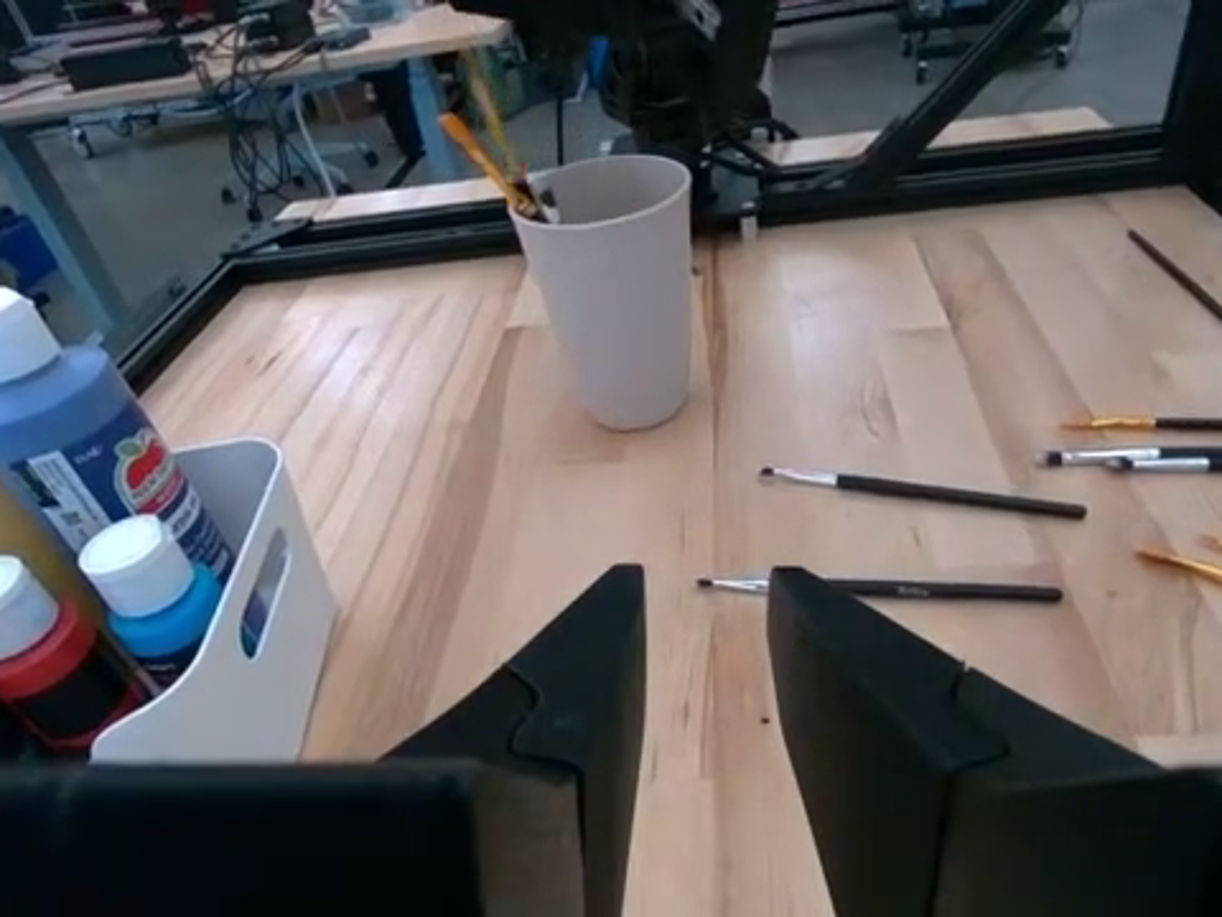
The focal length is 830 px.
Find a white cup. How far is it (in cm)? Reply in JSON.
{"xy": [617, 289], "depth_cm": 36.8}
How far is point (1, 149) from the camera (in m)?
2.214
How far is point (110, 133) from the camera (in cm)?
419.1
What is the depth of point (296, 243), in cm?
70.2
